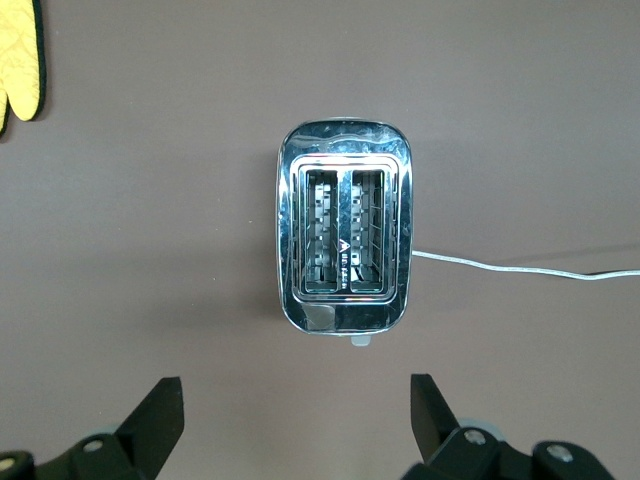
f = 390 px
Along its longest axis, the toaster seen at (x=342, y=228) measures 0.245 m.
The true width of the toaster seen at (x=342, y=228) is 0.154 m.
In this photo, of the toaster seen at (x=342, y=228) and the mitt seen at (x=20, y=60), the more distant one is the mitt.
